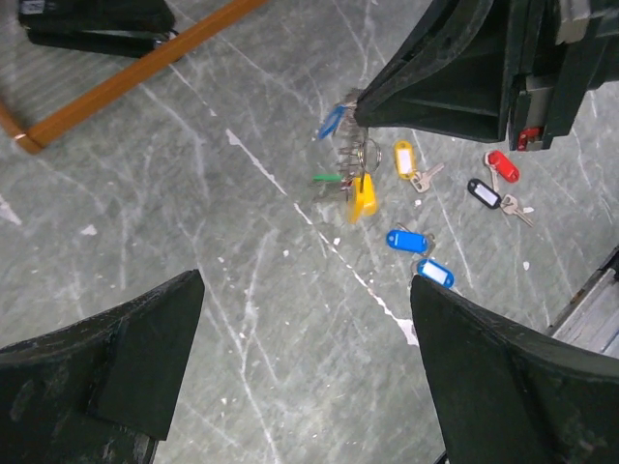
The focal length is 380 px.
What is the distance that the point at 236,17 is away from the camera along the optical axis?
17.29 inches

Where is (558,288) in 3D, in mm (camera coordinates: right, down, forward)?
(315, 68, 472)

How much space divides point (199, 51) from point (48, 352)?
0.436 m

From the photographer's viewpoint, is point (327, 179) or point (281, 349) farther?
point (327, 179)

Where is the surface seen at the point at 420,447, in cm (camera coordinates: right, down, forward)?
(12.3, 23.5, 41.5)

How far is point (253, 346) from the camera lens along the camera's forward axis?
399 millimetres

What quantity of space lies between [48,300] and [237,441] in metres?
0.235

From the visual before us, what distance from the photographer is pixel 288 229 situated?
1.386 ft

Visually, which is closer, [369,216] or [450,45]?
[450,45]

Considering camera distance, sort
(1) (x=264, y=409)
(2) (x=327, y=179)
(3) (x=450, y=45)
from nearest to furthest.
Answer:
(3) (x=450, y=45) < (1) (x=264, y=409) < (2) (x=327, y=179)

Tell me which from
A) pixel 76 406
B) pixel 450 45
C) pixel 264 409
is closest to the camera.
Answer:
pixel 76 406

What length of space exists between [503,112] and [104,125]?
0.391 meters

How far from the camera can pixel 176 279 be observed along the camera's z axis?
0.440 feet

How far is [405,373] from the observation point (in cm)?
42.3

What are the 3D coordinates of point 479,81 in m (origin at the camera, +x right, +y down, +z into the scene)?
(0.079, -0.071, 0.174)

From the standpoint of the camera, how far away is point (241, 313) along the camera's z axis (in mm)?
401

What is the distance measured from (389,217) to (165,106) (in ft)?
0.926

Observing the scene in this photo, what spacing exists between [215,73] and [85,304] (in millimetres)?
285

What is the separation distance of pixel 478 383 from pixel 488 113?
131 millimetres

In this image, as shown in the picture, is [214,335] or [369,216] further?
[369,216]

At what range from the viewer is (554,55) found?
13.4cm

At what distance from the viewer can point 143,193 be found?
0.401 m

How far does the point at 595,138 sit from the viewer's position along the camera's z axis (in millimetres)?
515
